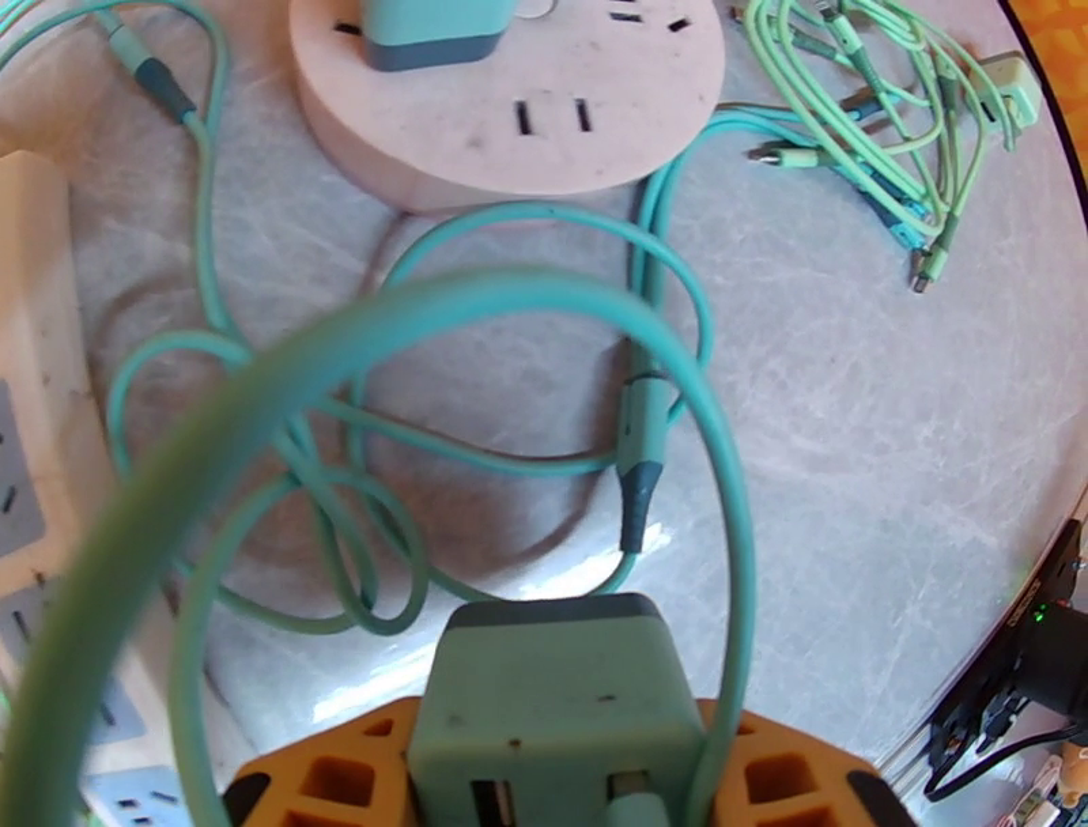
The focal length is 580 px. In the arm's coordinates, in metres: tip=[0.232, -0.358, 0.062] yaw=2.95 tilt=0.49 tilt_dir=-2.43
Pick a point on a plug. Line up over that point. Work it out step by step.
Plug: pixel (544, 693)
Spot straight below the gripper: (494, 611)
Error right in the image: about -0.008 m (as if seen from straight overhead; perspective puts the point's pixel right of the landing spot)
Error up in the image: about 0.017 m (as if seen from straight overhead; perspective puts the point's pixel below the landing spot)
Image right, in the arm's axes = (cos(yaw), sin(yaw)) = (cos(2.95), sin(2.95)) = (-0.982, 0.190)
Image up, in the arm's axes = (-sin(yaw), cos(yaw)) = (-0.190, -0.982)
Move = error right * image right + error up * image up = -0.008 * (-0.982, 0.190) + 0.017 * (-0.190, -0.982) = (0.005, -0.018) m
New position = tip + move = (0.232, -0.358) + (0.005, -0.018) = (0.237, -0.376) m
Distance to move = sqrt(0.005^2 + (-0.018)^2) = 0.019 m
Lined up to begin with (within 0.02 m)? 0.019 < 0.02, so yes
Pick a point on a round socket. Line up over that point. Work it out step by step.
Round socket: pixel (544, 129)
Spot straight below the gripper: (494, 611)
Error right in the image: about 0.003 m
Error up in the image: about 0.105 m
Image right, in the arm's axes = (cos(yaw), sin(yaw)) = (cos(2.95), sin(2.95)) = (-0.982, 0.190)
Image up, in the arm's axes = (-sin(yaw), cos(yaw)) = (-0.190, -0.982)
Move = error right * image right + error up * image up = 0.003 * (-0.982, 0.190) + 0.105 * (-0.190, -0.982) = (-0.023, -0.103) m
New position = tip + move = (0.232, -0.358) + (-0.023, -0.103) = (0.209, -0.461) m
Distance to move = sqrt((-0.023)^2 + (-0.103)^2) = 0.106 m
Lined up to begin with (within 0.02 m)? 0.106 >= 0.02, so no
